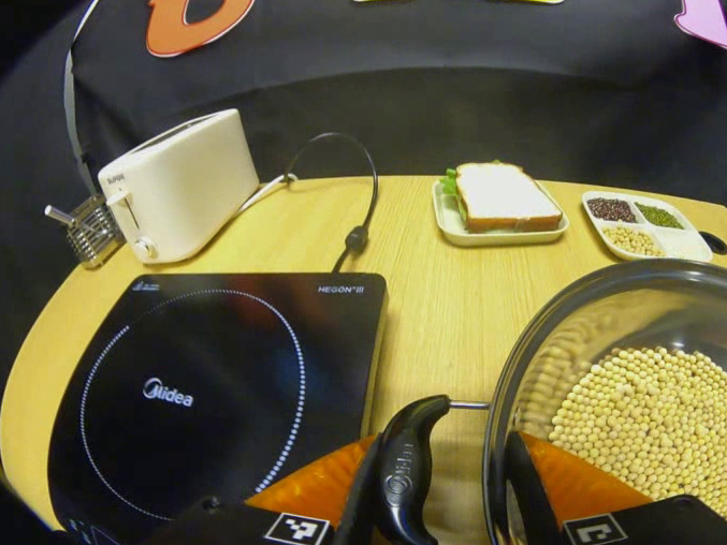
<question>Is the round wooden table seen at column 418, row 310 set back farther from the camera than the black induction cooktop seen at column 214, row 385? Return a boolean.</question>
<answer>true</answer>
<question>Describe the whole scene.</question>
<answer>A light wooden table with a curved edge holds a black Midea induction cooktop, a white toaster, a sandwich on a small dish, a divided dish of beans and a pot of pale yellow beans. A gripper with orange fingers reaches in from the bottom, near the pot's black handle. Behind the table is a dark backdrop with parts of colorful cutouts along the top.</answer>
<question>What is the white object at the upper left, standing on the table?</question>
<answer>It is a toaster.</answer>
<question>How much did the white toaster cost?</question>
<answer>I can't tell what the toaster cost from the photo.</answer>
<question>ok so the white toaster seen at column 176, row 183 and the black handle seen at column 407, row 476, which one is further away from the camera in this shot</question>
<answer>the white toaster</answer>
